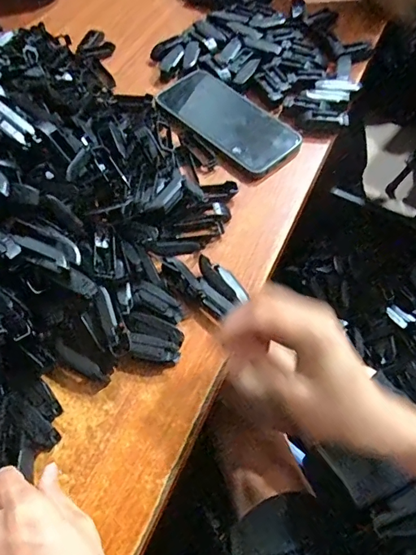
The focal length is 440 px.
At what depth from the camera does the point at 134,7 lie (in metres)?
0.634

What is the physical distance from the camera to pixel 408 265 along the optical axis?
0.798 m

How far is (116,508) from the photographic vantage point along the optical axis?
297 mm

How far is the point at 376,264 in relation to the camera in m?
0.800

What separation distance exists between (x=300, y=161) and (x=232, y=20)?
0.829ft

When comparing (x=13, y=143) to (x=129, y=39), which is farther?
(x=129, y=39)

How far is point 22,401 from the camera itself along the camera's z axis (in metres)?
0.314

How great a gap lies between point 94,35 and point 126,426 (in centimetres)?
50.6

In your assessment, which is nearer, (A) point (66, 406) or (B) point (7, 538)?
(B) point (7, 538)

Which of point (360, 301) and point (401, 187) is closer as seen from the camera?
point (360, 301)

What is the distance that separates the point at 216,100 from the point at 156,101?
2.73 inches

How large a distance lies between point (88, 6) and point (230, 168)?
1.277 feet

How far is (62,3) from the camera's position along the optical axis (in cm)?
63.7

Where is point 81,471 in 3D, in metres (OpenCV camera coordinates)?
(-0.089, 0.136, 0.309)

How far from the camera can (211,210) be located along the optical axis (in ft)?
1.382

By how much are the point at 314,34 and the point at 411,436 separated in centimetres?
50.4

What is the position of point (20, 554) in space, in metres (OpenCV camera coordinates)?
(-0.089, 0.131, 0.209)

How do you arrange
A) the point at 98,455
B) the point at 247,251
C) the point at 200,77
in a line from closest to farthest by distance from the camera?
the point at 98,455, the point at 247,251, the point at 200,77

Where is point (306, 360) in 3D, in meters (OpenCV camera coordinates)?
(0.059, 0.050, 0.265)

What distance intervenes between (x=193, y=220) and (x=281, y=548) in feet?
1.060

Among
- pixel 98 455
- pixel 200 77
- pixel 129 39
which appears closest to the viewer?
pixel 98 455

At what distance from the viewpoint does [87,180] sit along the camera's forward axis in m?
0.383

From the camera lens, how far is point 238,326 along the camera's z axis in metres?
0.281
